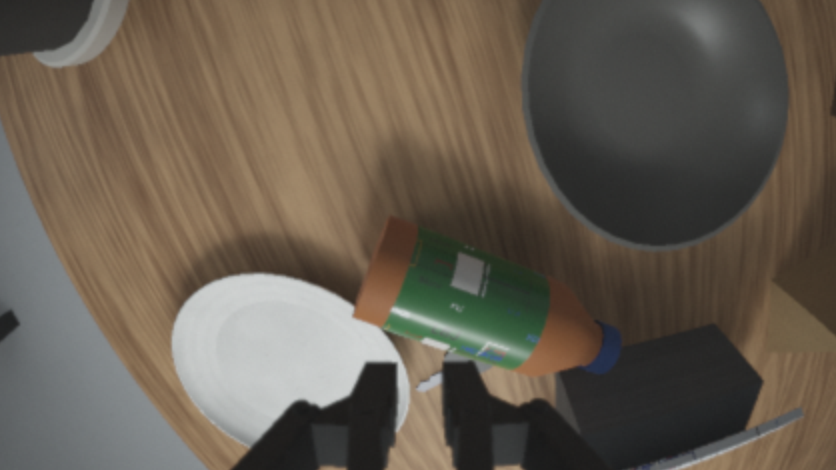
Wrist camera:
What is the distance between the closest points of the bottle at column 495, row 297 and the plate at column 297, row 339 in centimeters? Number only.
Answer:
0.5
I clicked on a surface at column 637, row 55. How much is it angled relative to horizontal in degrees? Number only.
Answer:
0
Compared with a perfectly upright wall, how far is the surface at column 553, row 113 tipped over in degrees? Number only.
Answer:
46
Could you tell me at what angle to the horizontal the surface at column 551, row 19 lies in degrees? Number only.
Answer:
57
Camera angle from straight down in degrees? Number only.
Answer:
22
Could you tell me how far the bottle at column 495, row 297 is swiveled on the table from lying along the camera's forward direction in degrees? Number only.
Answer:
72
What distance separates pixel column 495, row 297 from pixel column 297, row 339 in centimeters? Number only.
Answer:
13.9
